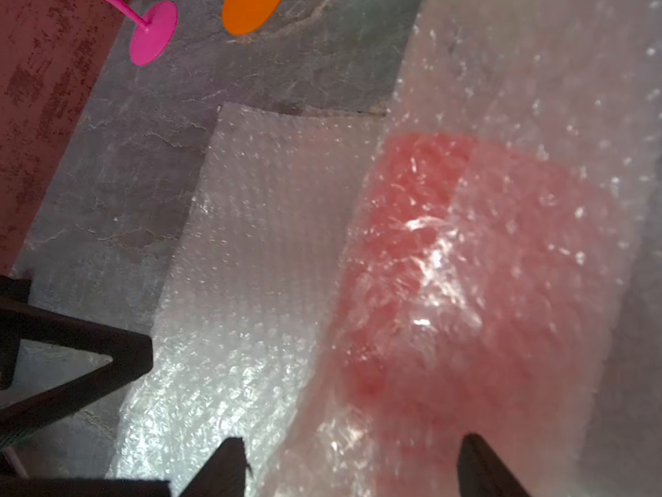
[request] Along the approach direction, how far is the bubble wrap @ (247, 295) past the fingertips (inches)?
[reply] 5.0 inches
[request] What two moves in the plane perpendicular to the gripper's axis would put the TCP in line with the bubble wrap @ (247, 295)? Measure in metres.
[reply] 0.061 metres left, then 0.036 metres down
